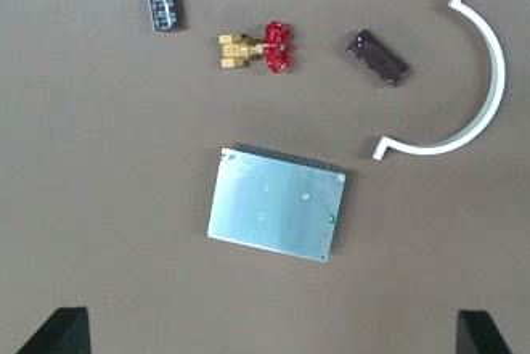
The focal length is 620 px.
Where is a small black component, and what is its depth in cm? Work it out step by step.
Pixel: (379, 60)
Edges: (354, 38), (401, 76)
Size in the image = sqrt((401 - 354)^2 + (76 - 38)^2) = 60 px
Physical size: about 6.2 cm
Depth = focal length * physical size / size in the image = 620 * 6.2 / 60 = 64.1 cm
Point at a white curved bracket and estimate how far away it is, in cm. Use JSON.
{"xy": [497, 81], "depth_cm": 63.2}
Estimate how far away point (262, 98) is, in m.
0.670
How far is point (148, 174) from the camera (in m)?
0.690
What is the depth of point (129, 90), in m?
0.677
